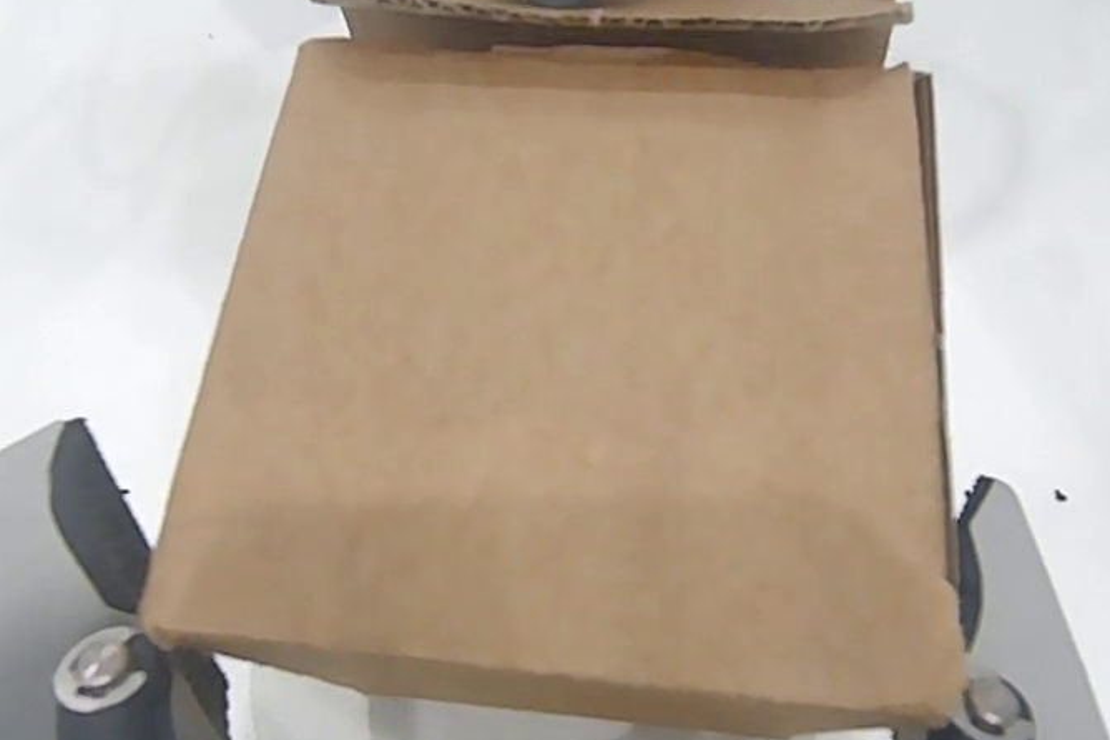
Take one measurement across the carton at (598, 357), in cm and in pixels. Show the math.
Actual span: about 7.8 cm
Edge pixels: (210, 351), (942, 363)
Span in pixels = sqrt((942 - 210)^2 + (363 - 351)^2) = 732 px
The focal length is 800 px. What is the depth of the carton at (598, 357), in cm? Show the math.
Distance from the camera = focal length * actual span / span in pixels = 800 * 7.8 / 732 = 8.5 cm
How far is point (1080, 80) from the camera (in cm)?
19.5
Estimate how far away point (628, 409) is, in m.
0.081
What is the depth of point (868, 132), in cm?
9.4
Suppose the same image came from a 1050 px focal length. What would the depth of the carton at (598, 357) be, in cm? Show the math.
Distance from the camera = focal length * actual span / span in pixels = 1050 * 7.8 / 732 = 11.2 cm
